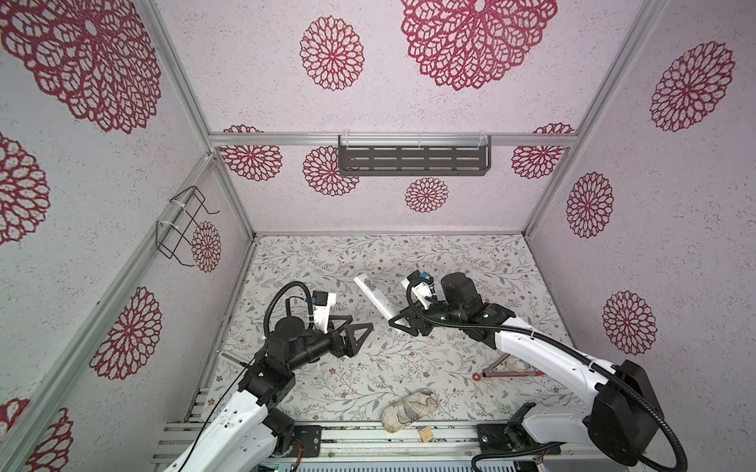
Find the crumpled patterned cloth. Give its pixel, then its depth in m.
(416, 404), 0.778 m
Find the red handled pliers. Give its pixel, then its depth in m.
(490, 372), 0.855 m
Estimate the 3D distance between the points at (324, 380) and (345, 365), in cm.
7.1
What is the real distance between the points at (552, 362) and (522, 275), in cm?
67.7
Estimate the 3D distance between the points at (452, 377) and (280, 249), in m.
0.80
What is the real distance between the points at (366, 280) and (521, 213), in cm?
80.3
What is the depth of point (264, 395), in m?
0.53
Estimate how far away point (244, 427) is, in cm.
50.1
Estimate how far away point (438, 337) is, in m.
0.94
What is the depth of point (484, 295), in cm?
104.6
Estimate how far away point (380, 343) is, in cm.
93.0
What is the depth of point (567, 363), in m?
0.47
